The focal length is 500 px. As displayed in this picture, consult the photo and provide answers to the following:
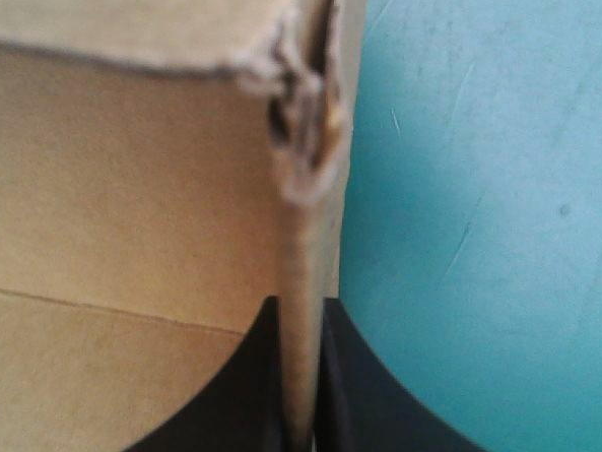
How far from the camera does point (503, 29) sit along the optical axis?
189mm

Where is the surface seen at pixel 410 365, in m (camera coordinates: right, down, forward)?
(0.048, 0.061, 0.224)

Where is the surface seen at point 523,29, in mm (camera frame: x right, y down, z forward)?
(84, -74, 188)

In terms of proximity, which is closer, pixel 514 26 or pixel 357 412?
pixel 357 412

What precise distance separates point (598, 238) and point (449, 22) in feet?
0.335

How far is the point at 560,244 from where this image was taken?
20.2 centimetres

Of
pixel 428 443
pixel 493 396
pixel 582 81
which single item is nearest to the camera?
pixel 428 443

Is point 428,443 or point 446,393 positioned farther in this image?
point 446,393

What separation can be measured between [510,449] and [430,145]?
5.33 inches

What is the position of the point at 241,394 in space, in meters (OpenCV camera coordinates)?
(-0.009, 0.026, 0.079)

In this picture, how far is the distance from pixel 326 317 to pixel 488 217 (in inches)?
4.82

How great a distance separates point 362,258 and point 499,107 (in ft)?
0.269

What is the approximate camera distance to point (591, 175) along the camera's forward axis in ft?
0.639

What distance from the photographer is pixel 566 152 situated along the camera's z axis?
0.639 feet

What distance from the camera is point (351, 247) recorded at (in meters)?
0.218

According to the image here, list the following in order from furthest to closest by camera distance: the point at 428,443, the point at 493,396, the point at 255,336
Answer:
the point at 493,396 > the point at 255,336 > the point at 428,443

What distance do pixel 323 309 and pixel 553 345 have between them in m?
0.143

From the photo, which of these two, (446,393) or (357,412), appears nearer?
(357,412)

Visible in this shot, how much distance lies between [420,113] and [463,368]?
11.0cm

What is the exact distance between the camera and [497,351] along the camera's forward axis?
21.6 centimetres

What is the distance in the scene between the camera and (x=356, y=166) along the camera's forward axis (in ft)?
0.689

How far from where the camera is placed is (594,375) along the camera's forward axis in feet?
0.691

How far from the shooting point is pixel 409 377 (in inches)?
8.87
